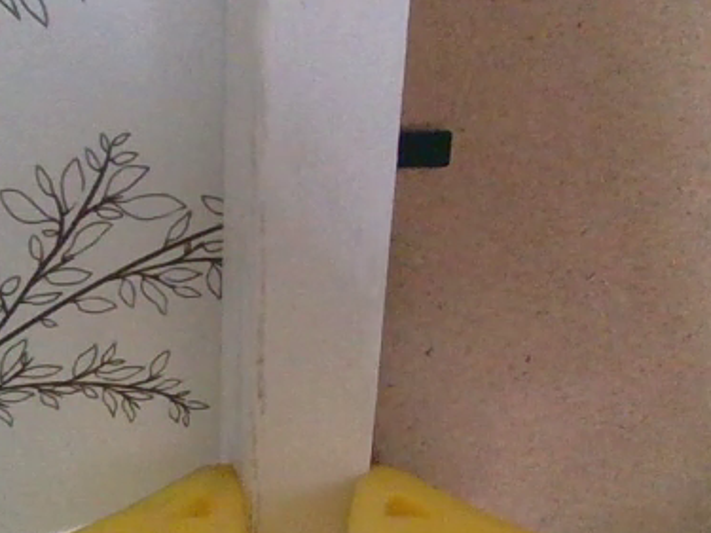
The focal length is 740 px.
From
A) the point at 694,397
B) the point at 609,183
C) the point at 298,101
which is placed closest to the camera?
the point at 298,101

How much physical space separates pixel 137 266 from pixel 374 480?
0.04 meters

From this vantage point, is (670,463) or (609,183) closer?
(609,183)

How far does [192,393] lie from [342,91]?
44mm

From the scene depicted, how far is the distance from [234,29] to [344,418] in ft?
0.15

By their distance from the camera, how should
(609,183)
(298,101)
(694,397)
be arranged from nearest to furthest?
(298,101) → (609,183) → (694,397)

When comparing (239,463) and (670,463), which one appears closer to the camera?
(239,463)

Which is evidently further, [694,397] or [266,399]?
[694,397]

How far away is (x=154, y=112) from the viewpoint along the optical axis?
81mm

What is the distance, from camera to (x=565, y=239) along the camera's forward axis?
0.342ft

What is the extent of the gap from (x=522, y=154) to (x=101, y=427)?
0.07 m

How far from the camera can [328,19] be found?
0.07 meters

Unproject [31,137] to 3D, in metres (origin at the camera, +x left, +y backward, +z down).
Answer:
(0.036, -0.077, -0.014)

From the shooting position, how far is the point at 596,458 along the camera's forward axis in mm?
121

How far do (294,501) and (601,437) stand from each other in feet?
0.18

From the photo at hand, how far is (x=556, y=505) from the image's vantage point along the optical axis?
12.1 cm

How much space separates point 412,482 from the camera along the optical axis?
87mm

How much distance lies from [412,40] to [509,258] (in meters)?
0.03

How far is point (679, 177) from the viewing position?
10.7 centimetres

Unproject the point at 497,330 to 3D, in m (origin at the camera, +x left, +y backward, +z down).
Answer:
(-0.019, -0.106, 0.009)

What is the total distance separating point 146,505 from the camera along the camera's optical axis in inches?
3.15

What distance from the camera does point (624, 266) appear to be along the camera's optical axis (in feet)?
0.36

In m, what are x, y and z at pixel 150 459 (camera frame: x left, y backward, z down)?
(0.027, -0.096, 0.025)
